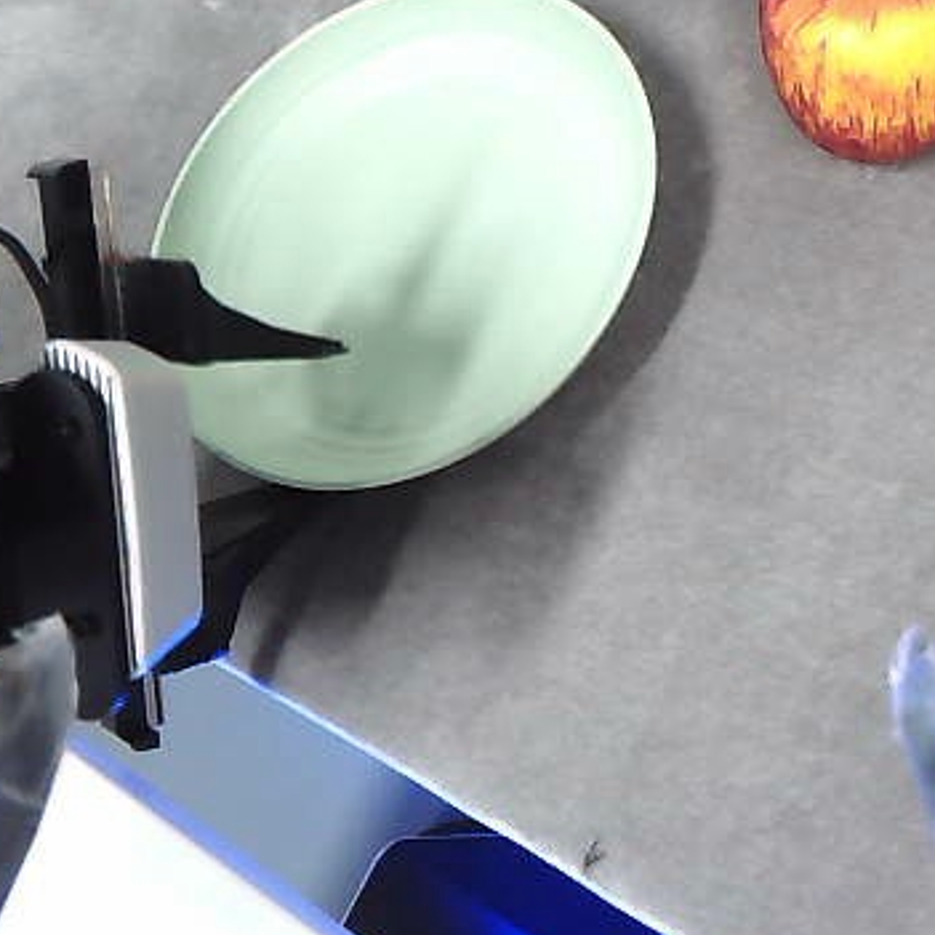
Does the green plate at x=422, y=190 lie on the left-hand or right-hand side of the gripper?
left

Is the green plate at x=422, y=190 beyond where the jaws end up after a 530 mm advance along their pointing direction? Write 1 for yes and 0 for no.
0

